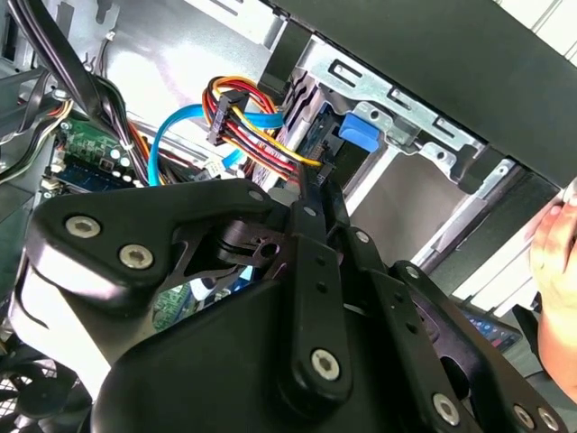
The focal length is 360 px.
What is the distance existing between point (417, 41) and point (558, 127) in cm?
6.6

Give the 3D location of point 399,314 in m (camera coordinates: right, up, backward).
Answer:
(0.028, -0.025, -0.088)

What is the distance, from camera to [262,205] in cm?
10.9

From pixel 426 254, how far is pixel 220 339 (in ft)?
0.425

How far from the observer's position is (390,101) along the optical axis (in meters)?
0.132

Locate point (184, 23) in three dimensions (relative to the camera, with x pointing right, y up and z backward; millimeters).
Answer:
(-77, 143, -264)

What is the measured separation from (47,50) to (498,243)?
221 mm

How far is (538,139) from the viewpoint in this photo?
0.136 meters

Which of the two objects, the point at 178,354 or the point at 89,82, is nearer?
the point at 178,354

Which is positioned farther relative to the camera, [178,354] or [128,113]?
[128,113]

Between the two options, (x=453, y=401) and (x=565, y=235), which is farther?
(x=565, y=235)

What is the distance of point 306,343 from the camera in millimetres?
67

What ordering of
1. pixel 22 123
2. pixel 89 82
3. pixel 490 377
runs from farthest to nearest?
pixel 22 123 → pixel 89 82 → pixel 490 377

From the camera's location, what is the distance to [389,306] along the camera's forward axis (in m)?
0.089

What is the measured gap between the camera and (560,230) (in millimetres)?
337

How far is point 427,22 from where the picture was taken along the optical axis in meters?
0.115

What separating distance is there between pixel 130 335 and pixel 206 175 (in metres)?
0.209

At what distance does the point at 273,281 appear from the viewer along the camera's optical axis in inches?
3.56

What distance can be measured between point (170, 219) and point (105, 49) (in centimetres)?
25.5

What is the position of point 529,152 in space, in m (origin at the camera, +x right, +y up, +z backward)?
(0.095, 0.024, -0.138)

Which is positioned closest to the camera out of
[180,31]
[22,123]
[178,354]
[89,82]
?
[178,354]

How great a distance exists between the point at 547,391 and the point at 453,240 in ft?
2.486

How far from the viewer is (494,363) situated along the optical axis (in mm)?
89
